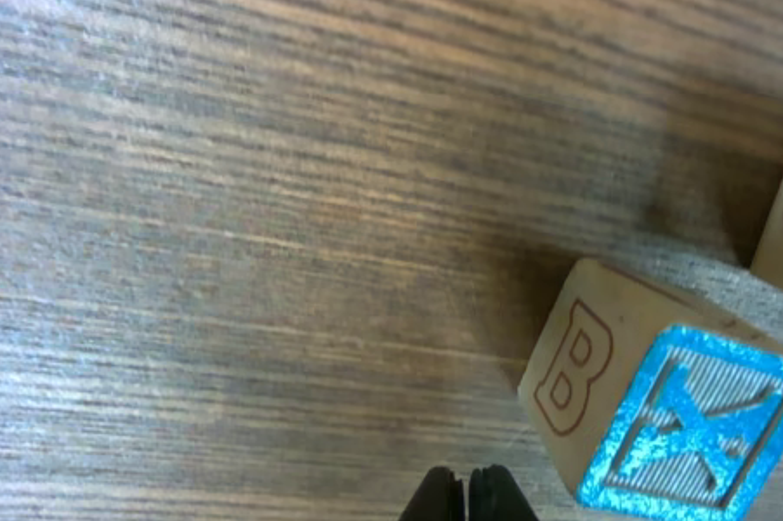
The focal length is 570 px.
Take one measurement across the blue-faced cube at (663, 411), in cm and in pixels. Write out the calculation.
True span ≈ 4.2 cm
Endpoints: (535, 347), (772, 466)
Apparent span = √((772 - 535)² + (466 - 347)²) = 265 px
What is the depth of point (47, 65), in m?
0.07
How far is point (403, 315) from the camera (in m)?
0.10
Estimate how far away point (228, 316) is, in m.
0.09
